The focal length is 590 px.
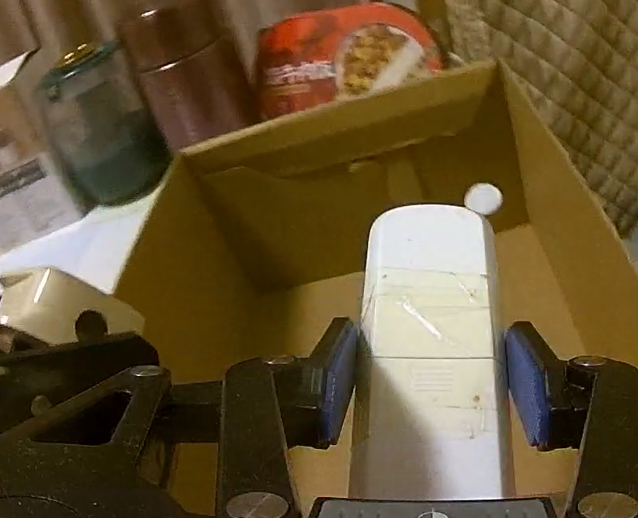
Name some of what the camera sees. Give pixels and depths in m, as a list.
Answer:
- cardboard box [594,213]: 0.206 m
- adapter [57,313]: 0.146 m

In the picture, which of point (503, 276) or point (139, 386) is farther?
point (503, 276)

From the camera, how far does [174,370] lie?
305mm

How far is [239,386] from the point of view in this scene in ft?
0.294

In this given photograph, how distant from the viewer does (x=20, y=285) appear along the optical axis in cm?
15.3

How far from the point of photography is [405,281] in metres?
0.149

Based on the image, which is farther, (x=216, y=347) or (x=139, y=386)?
(x=216, y=347)

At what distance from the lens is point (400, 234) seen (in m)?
0.157

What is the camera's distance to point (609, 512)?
0.055m

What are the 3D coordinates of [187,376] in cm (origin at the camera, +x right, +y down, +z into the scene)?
(-7.2, 6.4, 31.8)

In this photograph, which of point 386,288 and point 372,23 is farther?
point 372,23

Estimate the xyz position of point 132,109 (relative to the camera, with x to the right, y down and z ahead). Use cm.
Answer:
(-20.6, -15.4, 61.5)

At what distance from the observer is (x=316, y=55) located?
1.823 ft

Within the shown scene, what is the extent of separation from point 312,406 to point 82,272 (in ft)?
1.745

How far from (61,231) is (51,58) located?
21.7 cm

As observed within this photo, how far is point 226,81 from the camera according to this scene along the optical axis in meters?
0.564

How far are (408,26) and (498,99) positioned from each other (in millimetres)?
193

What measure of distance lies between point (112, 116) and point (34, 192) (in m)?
0.133
